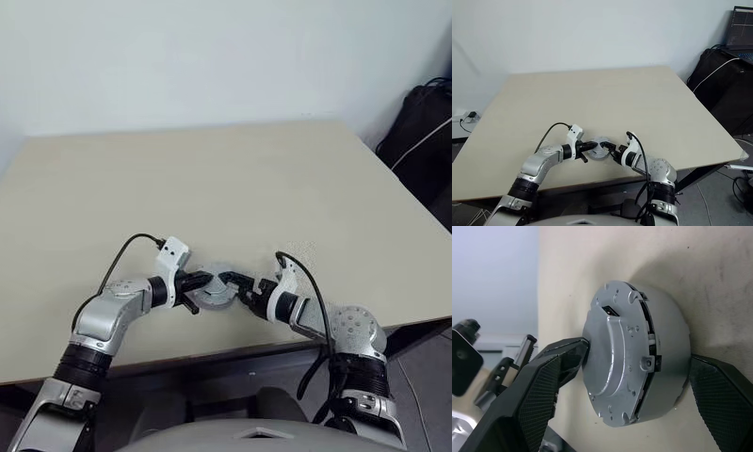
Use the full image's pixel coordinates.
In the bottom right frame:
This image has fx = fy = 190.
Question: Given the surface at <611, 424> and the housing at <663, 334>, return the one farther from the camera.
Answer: the surface at <611, 424>

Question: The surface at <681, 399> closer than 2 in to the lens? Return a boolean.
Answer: false

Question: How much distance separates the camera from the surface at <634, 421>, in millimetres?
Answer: approximately 90 mm

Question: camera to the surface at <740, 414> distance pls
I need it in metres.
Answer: approximately 0.062 m

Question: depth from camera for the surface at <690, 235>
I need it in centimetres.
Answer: approximately 9.8 cm

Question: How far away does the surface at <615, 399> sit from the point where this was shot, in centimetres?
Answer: approximately 9.8 cm

